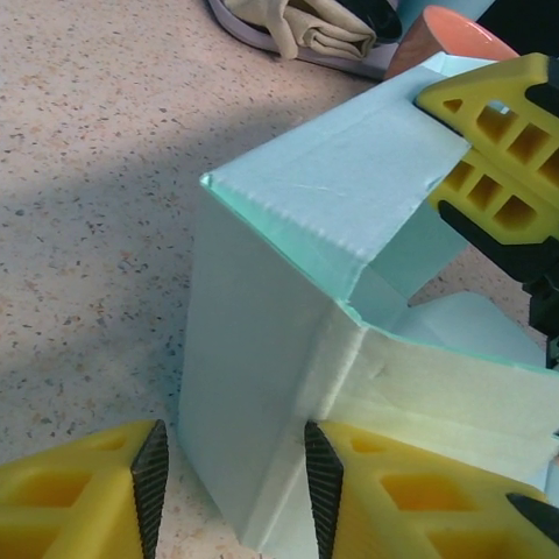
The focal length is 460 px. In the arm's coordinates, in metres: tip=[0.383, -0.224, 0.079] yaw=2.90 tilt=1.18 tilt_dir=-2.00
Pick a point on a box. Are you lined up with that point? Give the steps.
Box: pixel (267, 384)
Where the gripper would land if it went straight down: (150, 507)
Gap right in the picture ≈ 0.004 m
Gap up in the picture ≈ 0.011 m
Picture right, in the arm's axes = (cos(yaw), sin(yaw)) = (cos(2.90), sin(2.90)) = (-0.971, 0.239)
Picture up, in the arm's axes = (-sin(yaw), cos(yaw)) = (-0.239, -0.971)
Move = gap right × picture right + gap up × picture up = 0.004 × (-0.971, 0.239) + 0.011 × (-0.239, -0.971) = (-0.007, -0.010) m
Target = tip + move = (0.383, -0.224) + (-0.007, -0.010) = (0.376, -0.234) m
Length of the move = √((-0.007)² + (-0.010)²) = 0.012 m
Lined up (within 0.02 m)? 0.012 < 0.02, so yes
